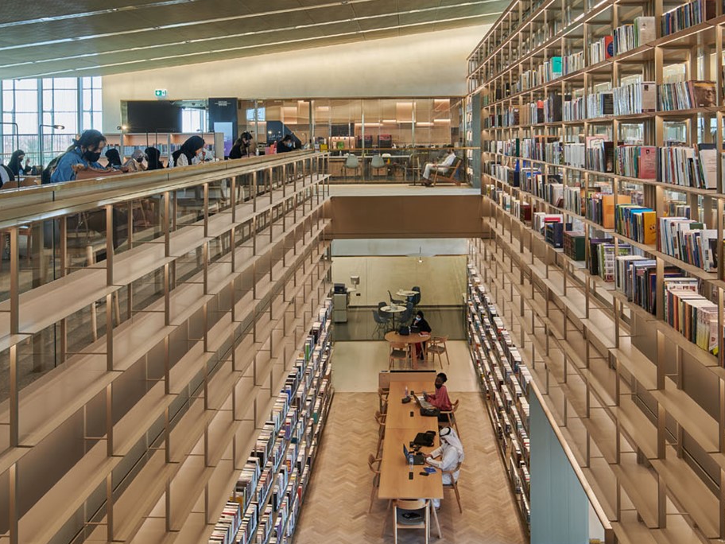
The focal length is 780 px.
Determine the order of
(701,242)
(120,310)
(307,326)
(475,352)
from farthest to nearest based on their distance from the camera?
1. (475,352)
2. (307,326)
3. (701,242)
4. (120,310)

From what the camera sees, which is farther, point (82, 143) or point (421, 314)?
point (421, 314)

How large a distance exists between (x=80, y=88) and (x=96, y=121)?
0.86 meters

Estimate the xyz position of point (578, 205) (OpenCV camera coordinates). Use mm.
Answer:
(1860, -572, 6612)

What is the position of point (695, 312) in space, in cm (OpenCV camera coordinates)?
(175, 21, 404)

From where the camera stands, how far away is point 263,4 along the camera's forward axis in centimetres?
1017

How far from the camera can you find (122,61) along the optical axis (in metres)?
15.0

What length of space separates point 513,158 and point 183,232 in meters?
7.12

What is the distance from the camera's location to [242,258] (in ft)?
18.1

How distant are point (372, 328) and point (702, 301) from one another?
13.4m

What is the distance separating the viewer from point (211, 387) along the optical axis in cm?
502

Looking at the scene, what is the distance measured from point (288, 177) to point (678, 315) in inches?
180

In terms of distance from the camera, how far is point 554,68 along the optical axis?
710cm

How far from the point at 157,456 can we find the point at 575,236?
384cm

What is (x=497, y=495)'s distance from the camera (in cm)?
994

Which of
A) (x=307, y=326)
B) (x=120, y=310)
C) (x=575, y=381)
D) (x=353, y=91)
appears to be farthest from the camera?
(x=353, y=91)

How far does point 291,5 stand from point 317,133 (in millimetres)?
7777

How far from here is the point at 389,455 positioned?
9422 mm

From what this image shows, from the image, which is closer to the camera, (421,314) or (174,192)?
(174,192)

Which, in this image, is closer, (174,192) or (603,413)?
(174,192)

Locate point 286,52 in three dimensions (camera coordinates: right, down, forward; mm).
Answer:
(-1723, -5005, 17578)

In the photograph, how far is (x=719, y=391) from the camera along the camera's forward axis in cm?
372

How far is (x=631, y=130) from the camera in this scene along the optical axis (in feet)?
19.8
